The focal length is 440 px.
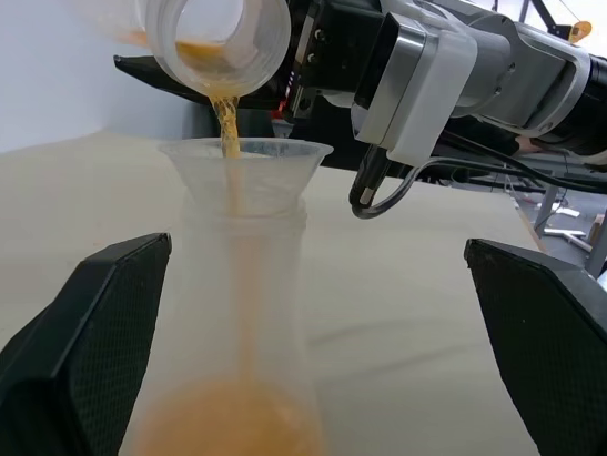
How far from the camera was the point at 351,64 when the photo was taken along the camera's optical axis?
0.551ft

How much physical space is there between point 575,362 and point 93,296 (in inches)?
2.86

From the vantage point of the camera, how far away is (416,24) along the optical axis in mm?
159

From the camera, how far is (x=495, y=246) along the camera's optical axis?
3.64 inches

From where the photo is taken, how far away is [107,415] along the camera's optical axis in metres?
0.066

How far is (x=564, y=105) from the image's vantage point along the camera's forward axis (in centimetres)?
24.3

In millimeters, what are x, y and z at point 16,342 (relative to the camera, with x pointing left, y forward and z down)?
(40, 59, 16)

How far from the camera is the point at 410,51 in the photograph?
154 millimetres

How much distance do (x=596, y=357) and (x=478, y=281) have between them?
0.122ft

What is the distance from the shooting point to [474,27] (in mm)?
220

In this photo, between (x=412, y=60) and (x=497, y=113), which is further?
(x=497, y=113)

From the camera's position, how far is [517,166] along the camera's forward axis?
0.292 m

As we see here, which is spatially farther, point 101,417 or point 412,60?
point 412,60

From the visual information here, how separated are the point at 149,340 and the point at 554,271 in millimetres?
74

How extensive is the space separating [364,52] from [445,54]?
3.0 cm

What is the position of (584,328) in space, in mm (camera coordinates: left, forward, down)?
(-41, 65, 15)

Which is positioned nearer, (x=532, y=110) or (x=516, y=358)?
(x=516, y=358)

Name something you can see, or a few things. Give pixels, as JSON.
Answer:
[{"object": "thin orange stream", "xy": [226, 122]}, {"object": "funnel", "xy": [245, 160]}, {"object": "bottle", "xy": [239, 321]}]
